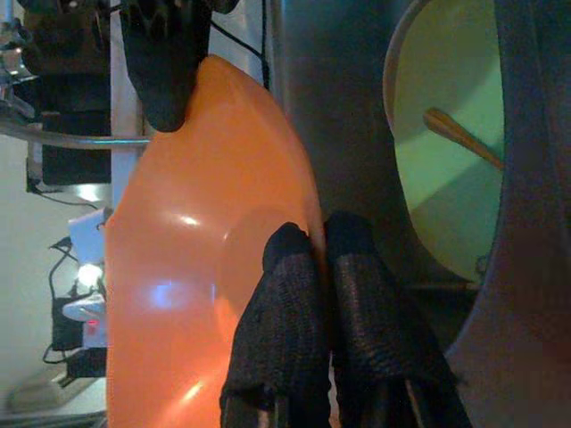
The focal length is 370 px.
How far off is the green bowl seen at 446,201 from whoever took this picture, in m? Roughly 0.335m from the viewpoint.
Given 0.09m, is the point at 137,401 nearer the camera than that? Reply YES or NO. NO
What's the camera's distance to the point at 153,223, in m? 0.228m from the camera.
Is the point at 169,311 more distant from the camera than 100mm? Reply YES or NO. YES
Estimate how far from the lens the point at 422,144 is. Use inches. 13.4in or so.
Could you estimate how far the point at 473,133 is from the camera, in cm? Depth: 28.7cm.
